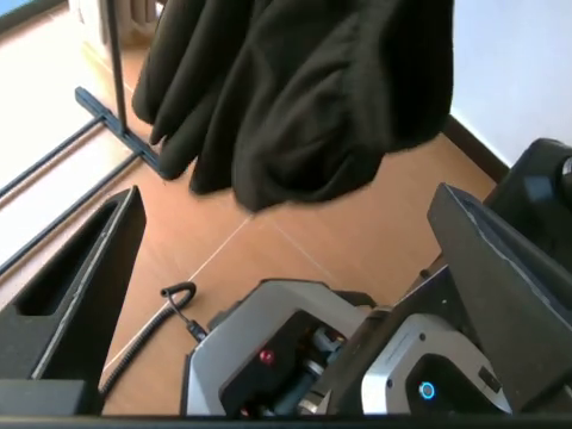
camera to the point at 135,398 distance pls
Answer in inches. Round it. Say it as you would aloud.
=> Thirty-eight inches
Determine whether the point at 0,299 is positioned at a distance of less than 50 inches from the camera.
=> Yes
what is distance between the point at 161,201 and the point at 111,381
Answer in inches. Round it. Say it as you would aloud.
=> Twenty-one inches
